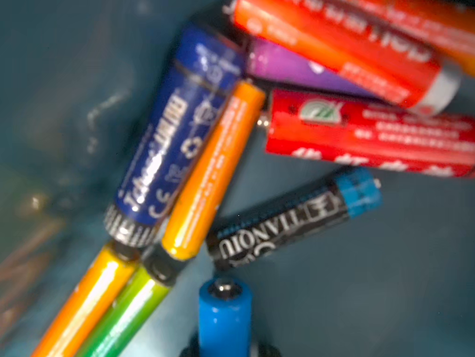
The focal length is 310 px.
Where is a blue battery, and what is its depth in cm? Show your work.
Pixel: (203, 75)
Edges: (131, 246), (219, 35)
Size in the image = sqrt((219 - 131)^2 + (246 - 35)^2) = 229 px
Physical size: about 4.8 cm
Distance from the camera = focal length * physical size / size in the image = 310 * 4.8 / 229 = 6.5 cm
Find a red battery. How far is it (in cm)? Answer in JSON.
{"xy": [327, 127], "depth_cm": 6.7}
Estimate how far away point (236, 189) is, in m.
0.081
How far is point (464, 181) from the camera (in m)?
0.080
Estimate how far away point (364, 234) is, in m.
0.084
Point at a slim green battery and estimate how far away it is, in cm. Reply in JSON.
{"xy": [138, 300], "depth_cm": 8.2}
